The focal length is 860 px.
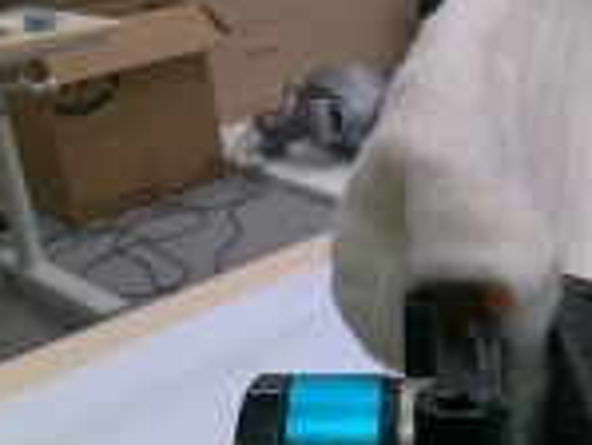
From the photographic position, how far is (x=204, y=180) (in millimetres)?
2696

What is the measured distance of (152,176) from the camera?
101.78 inches

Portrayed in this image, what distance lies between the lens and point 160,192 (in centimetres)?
261.6

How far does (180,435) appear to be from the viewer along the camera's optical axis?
433 mm

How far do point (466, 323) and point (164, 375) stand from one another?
1.339ft

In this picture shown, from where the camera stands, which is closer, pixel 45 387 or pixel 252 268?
pixel 45 387

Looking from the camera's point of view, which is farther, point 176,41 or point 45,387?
point 176,41

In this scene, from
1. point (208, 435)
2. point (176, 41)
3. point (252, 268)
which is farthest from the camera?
point (176, 41)

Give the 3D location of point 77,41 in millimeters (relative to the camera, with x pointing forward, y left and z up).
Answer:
(1604, 372, 311)

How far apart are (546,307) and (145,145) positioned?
250.2cm

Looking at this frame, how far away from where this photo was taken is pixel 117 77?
2.441m

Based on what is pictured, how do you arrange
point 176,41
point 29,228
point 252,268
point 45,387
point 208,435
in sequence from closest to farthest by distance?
point 208,435
point 45,387
point 252,268
point 29,228
point 176,41

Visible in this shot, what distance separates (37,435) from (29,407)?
0.093ft

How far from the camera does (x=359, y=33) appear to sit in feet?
10.990

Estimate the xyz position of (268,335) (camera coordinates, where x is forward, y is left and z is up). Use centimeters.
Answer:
(51.8, 1.5, -6.8)

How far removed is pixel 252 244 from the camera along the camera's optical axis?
7.436 ft

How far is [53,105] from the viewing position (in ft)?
7.725

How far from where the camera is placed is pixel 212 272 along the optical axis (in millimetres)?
2119

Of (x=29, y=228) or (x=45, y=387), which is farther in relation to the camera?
(x=29, y=228)

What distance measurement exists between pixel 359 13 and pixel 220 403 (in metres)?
3.016

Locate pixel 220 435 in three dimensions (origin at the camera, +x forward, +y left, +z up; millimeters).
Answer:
(429, 36, -106)

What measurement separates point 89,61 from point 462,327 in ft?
7.755

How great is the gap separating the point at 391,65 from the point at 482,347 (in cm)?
347.7
